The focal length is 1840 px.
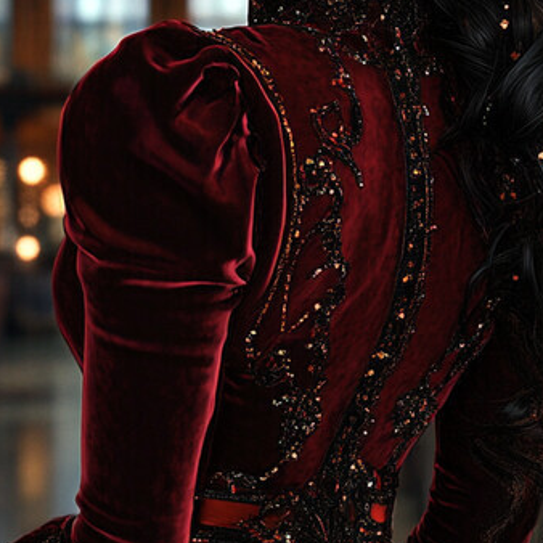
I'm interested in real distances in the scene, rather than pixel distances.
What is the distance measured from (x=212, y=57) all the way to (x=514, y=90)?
0.91 ft

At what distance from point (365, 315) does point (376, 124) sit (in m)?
0.13

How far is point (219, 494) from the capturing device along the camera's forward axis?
128 centimetres

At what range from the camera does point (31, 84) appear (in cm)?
3204

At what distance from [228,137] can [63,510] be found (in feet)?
26.5

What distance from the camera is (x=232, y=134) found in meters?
1.16

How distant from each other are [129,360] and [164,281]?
0.05m

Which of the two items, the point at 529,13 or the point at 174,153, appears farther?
the point at 529,13

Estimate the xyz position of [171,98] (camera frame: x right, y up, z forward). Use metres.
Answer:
(-0.06, 0.11, 1.14)

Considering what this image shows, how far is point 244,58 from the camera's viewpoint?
1.20 metres

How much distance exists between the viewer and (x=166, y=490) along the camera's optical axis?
116 cm

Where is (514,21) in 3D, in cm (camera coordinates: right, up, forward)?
(18, 19, 136)

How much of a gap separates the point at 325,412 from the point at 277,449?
0.15 feet

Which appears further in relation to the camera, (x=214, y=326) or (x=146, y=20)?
(x=146, y=20)

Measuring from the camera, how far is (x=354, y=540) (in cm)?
134

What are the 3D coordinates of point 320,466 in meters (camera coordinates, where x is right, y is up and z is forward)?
(0.03, -0.14, 1.32)

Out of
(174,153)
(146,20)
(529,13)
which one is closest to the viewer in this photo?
(174,153)

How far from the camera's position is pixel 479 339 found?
1.42m

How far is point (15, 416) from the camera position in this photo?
1414 centimetres

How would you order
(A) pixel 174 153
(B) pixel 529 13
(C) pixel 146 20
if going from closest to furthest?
(A) pixel 174 153
(B) pixel 529 13
(C) pixel 146 20

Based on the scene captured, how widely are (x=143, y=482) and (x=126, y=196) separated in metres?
0.18

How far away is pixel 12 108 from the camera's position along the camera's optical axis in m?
31.5
